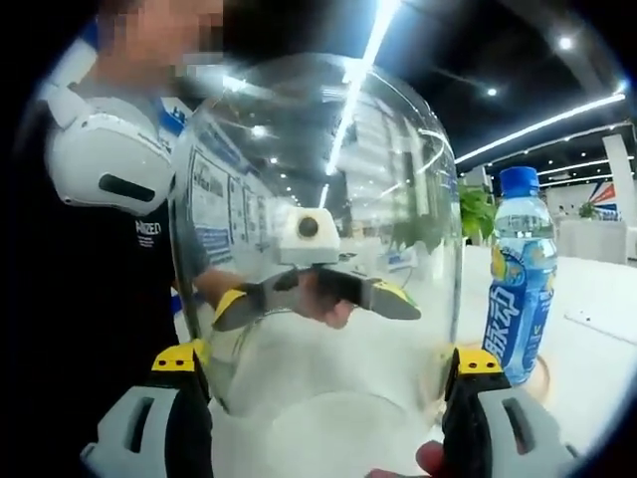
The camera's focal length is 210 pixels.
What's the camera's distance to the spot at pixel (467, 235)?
As far as I can tell, the spot at pixel (467, 235) is 0.45 m from the camera.
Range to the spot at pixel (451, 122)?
Relative to the camera, the spot at pixel (451, 122) sits at a depth of 2.73 m.
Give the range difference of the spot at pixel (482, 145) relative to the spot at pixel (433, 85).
The range offset of the spot at pixel (482, 145) beyond the spot at pixel (433, 85) is 1.11 m.
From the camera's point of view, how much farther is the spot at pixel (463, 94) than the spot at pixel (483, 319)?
Along the optical axis, the spot at pixel (463, 94) is offset behind the spot at pixel (483, 319) by 1.66 m.
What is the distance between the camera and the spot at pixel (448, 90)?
The spot at pixel (448, 90) sits 1.98 m from the camera.
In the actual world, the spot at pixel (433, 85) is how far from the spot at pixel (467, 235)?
The segment joining the spot at pixel (433, 85) and the spot at pixel (467, 235) has a length of 2.85 m.
